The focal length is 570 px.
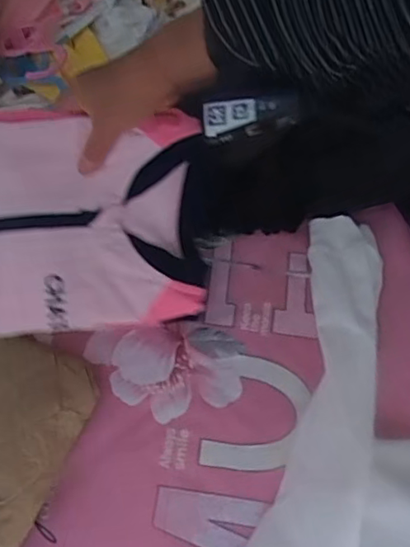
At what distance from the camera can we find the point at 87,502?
1.486 feet

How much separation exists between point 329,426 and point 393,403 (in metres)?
0.080

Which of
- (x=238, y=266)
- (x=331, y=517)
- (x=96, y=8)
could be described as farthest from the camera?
(x=96, y=8)

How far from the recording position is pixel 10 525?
391 mm

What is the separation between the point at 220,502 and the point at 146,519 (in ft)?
0.210

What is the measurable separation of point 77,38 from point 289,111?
0.327 m

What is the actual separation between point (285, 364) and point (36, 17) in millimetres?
448

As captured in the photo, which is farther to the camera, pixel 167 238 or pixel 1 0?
pixel 1 0

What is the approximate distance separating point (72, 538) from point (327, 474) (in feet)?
0.695

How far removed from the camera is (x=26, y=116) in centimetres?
44.5

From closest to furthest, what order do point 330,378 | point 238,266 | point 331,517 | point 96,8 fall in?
point 331,517, point 330,378, point 238,266, point 96,8

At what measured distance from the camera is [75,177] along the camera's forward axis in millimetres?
460

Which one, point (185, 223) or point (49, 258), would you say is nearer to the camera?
point (49, 258)

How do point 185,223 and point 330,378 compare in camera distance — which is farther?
point 185,223

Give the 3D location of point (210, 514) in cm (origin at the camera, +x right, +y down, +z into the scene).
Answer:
(0.4, 20.2, 46.4)

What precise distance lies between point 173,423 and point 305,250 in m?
0.219

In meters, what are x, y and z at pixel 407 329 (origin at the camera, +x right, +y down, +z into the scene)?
(0.188, 0.055, 0.563)

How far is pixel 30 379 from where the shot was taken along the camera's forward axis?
45.6 centimetres

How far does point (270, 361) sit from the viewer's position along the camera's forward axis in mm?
534

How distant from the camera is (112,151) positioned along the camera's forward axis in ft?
1.512

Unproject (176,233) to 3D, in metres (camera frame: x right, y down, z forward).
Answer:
(-0.026, -0.033, 0.490)

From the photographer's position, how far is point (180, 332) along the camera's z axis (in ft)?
1.754

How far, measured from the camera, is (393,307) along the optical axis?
0.568 meters
